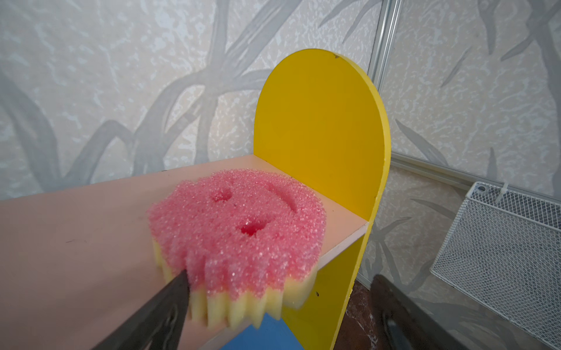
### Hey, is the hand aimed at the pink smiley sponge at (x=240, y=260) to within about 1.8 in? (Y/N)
Y

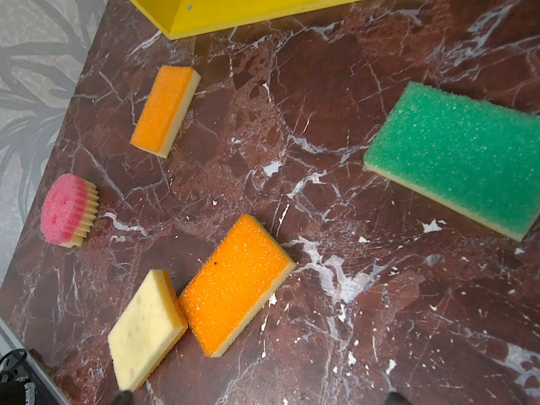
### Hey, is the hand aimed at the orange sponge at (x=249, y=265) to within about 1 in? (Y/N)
N

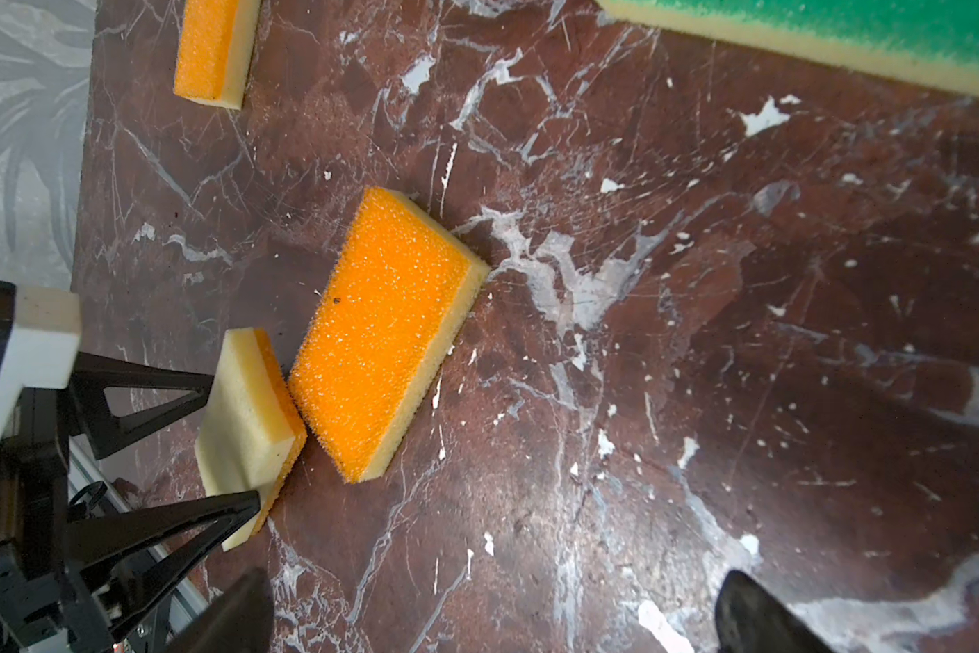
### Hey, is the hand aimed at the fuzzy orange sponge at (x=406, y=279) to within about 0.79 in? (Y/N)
N

